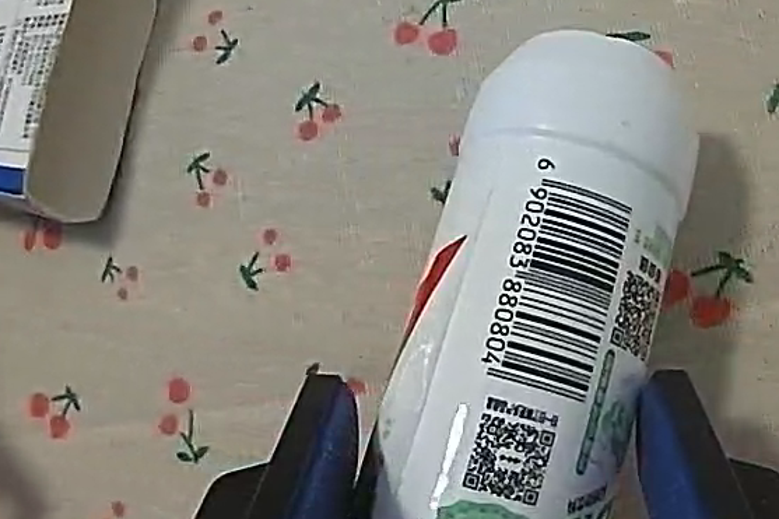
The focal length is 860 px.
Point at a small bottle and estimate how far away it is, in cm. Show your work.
Position in the image: (505, 416)
Edge pixels: (386, 387), (629, 449)
Size in pixels = sqrt((629 - 386)**2 + (449 - 387)**2) = 251 px
True size ~ 3.3 cm
Distance = focal length * true size / size in pixels = 860 * 3.3 / 251 = 11.3 cm
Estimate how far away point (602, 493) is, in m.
0.106
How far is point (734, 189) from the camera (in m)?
0.149
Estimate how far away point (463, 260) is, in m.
0.112
